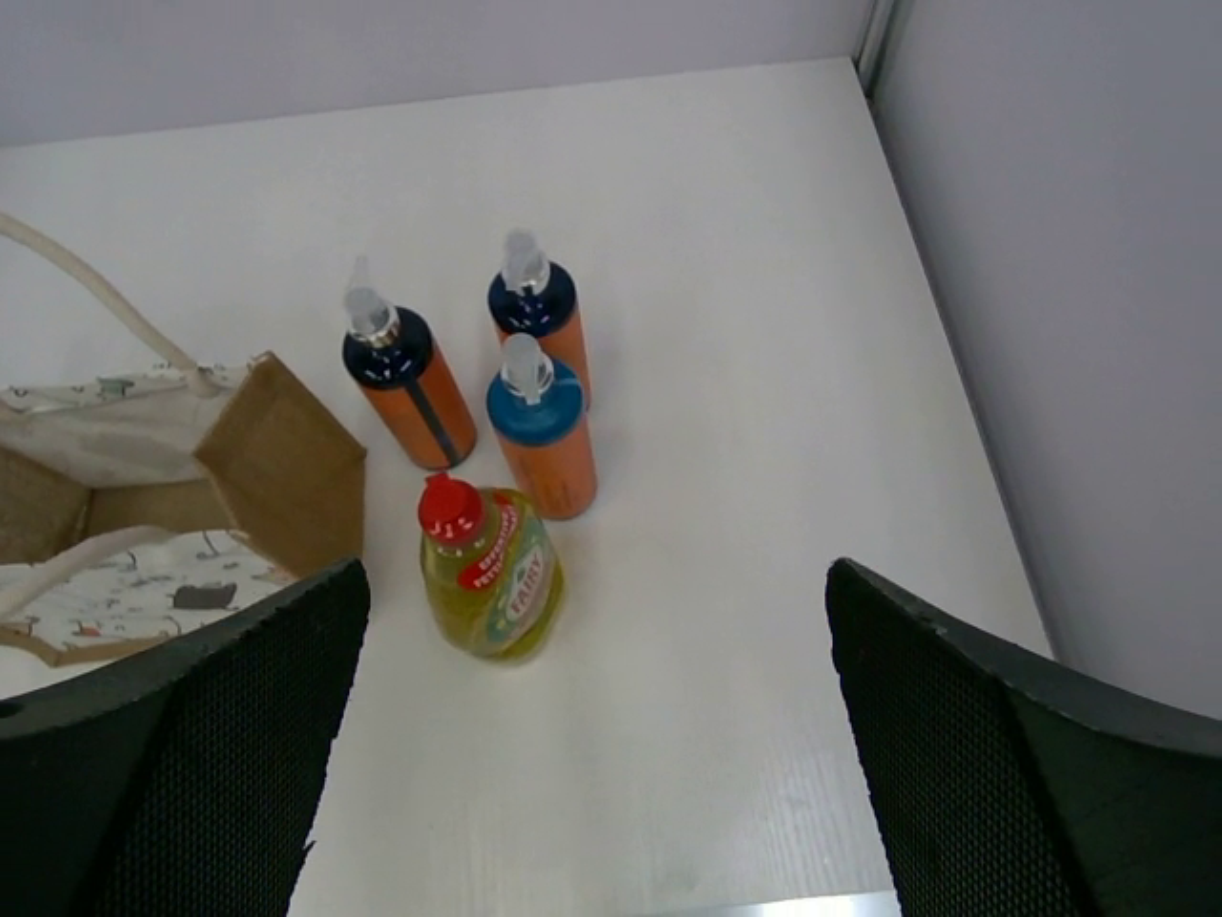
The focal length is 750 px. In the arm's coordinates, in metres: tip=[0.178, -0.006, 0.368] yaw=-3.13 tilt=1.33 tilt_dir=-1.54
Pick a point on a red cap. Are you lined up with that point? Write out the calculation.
Red cap: pixel (451, 505)
Going straight down, the gripper lands at: (627, 749)
Offset right in the picture ≈ -0.073 m
Offset up in the picture ≈ 0.082 m
Picture right, in the arm's axes = (cos(yaw), sin(yaw)) = (cos(-3.13), sin(-3.13)) = (-1.000, -0.012)
Picture up, in the arm's axes = (-sin(yaw), cos(yaw)) = (0.012, -1.000)
Move = offset right × picture right + offset up × picture up = -0.073 × (-1.000, -0.012) + 0.082 × (0.012, -1.000) = (0.074, -0.081) m
New position = tip + move = (0.178, -0.006) + (0.074, -0.081) = (0.252, -0.087) m
Length of the move = √(0.074² + (-0.081)²) = 0.110 m
Lined up (within 0.02 m)? 0.110 ≥ 0.02, so no
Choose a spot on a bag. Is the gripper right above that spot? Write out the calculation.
Bag: pixel (252, 457)
Going straight down, the gripper lands at: (627, 749)
Offset right in the picture ≈ -0.214 m
Offset up in the picture ≈ 0.146 m
Picture right, in the arm's axes = (cos(yaw), sin(yaw)) = (cos(-3.13), sin(-3.13)) = (-1.000, -0.012)
Picture up, in the arm's axes = (-sin(yaw), cos(yaw)) = (0.012, -1.000)
Move = offset right × picture right + offset up × picture up = -0.214 × (-1.000, -0.012) + 0.146 × (0.012, -1.000) = (0.216, -0.143) m
New position = tip + move = (0.178, -0.006) + (0.216, -0.143) = (0.394, -0.149) m
Length of the move = √(0.216² + (-0.143)²) = 0.259 m
Lined up (within 0.02 m)? 0.259 ≥ 0.02, so no
